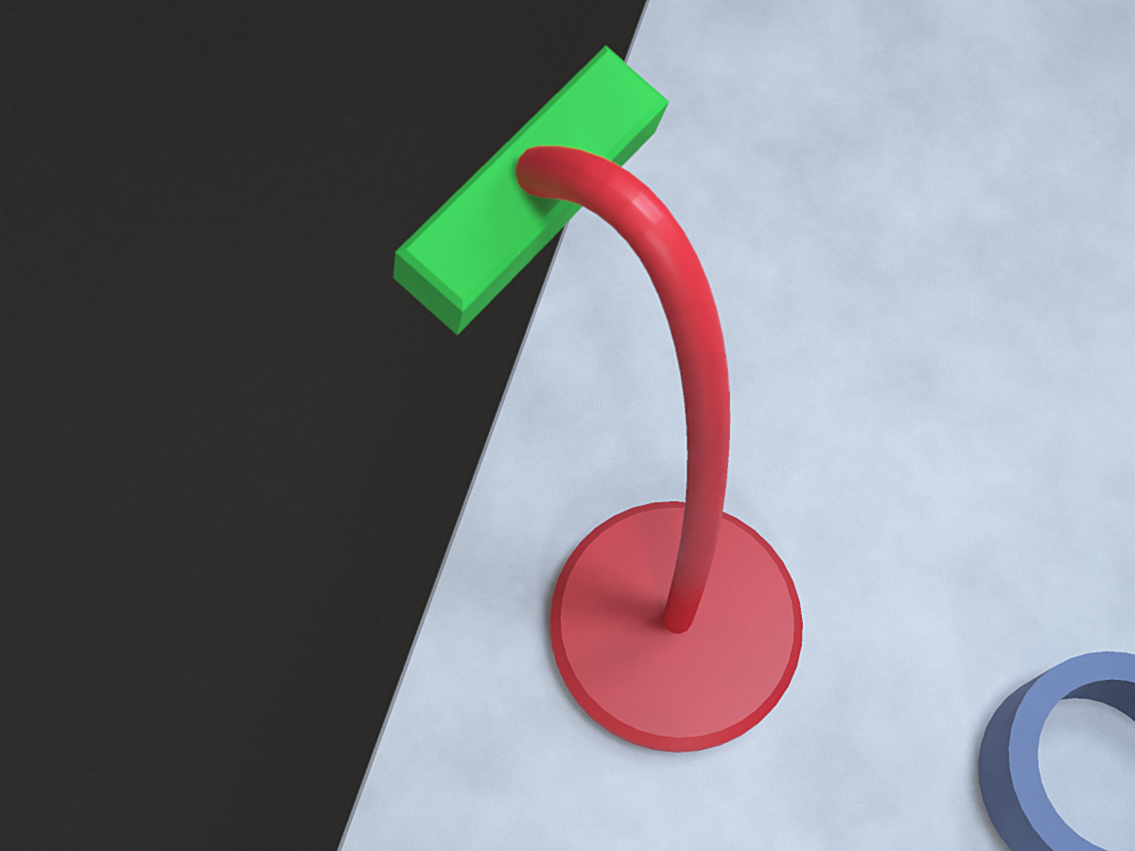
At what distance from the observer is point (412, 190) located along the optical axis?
5.791 feet

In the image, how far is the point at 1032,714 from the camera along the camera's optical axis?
63.5 centimetres

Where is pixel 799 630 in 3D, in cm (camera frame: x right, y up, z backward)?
(11.1, -9.8, -68.1)

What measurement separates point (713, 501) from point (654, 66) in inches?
15.19

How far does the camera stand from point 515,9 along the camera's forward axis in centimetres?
186.3

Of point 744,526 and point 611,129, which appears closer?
point 611,129

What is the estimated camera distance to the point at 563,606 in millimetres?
680

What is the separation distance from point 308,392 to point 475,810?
1.060 m

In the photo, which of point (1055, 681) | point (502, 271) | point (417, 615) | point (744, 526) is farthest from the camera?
point (417, 615)

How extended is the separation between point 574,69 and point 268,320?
1.675ft

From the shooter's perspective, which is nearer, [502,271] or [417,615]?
[502,271]

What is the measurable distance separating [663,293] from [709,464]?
0.098 metres

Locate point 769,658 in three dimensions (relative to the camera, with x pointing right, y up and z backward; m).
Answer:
(0.095, -0.110, -0.673)

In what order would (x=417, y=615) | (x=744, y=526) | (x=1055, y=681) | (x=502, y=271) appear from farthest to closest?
(x=417, y=615) → (x=744, y=526) → (x=1055, y=681) → (x=502, y=271)

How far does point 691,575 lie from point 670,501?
126mm

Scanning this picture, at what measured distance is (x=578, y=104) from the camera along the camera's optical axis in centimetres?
41.0

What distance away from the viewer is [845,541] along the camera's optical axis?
0.712 m

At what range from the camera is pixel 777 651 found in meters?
0.674

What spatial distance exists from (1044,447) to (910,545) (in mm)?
90

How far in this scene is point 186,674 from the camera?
1.549 metres

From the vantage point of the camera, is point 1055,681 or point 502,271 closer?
point 502,271

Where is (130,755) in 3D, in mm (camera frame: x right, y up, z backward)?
(-465, -352, -1517)

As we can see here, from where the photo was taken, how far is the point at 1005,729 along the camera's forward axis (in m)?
0.641
